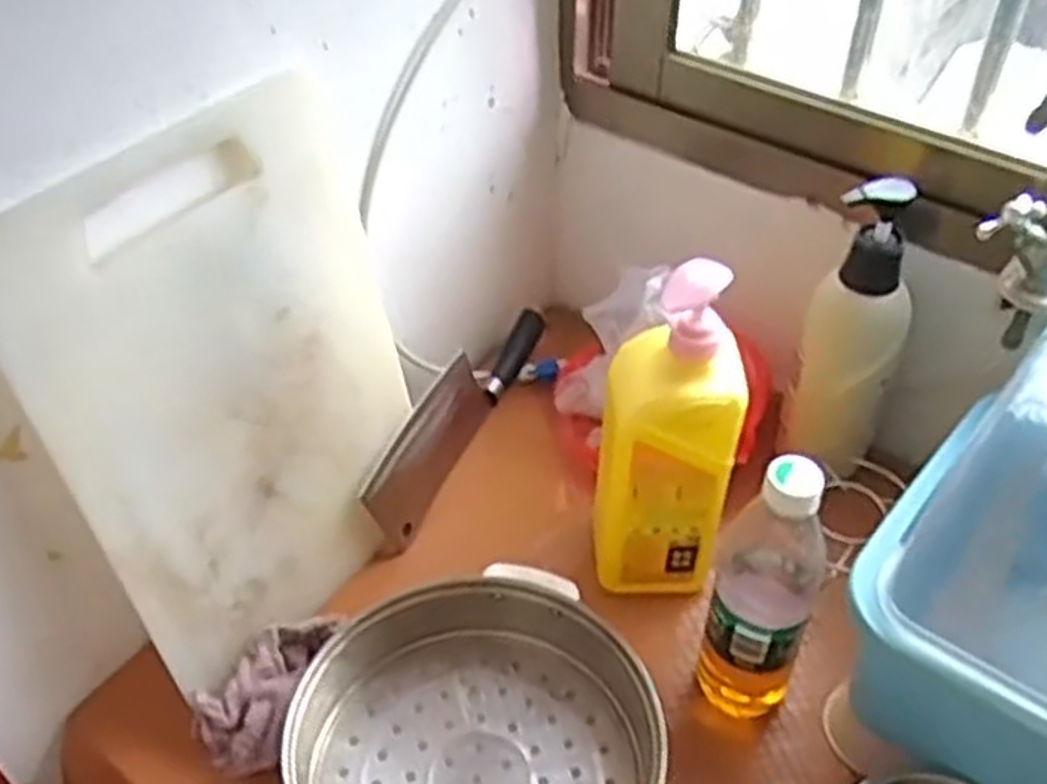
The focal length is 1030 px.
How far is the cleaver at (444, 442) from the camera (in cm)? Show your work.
Opposite edges: (535, 310), (380, 551)
True size ≈ 24.8 cm
Size in pixels = √((535 - 380)² + (551 - 310)²) = 287 px
Distance = focal length · true size / size in pixels = 1030 · 24.8 / 287 = 89.0 cm
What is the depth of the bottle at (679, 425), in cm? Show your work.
Opposite edges: (692, 258), (655, 594)
True size ≈ 24.0 cm
Size in pixels = √((692 - 655)² + (594 - 258)²) = 338 px
Distance = focal length · true size / size in pixels = 1030 · 24.0 / 338 = 73.1 cm
